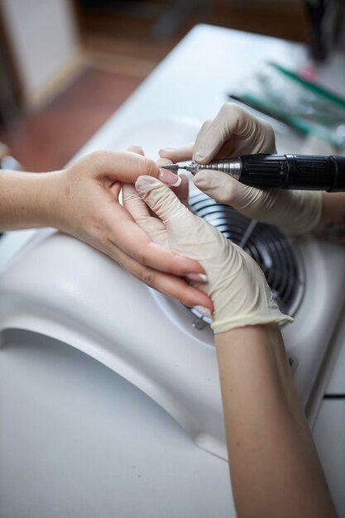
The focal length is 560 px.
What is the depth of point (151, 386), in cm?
47.8
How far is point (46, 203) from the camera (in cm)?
52.3
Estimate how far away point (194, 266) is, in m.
0.438
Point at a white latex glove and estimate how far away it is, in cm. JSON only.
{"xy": [231, 190], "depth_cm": 48.2}
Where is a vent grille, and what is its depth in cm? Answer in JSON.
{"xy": [259, 249], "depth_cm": 55.4}
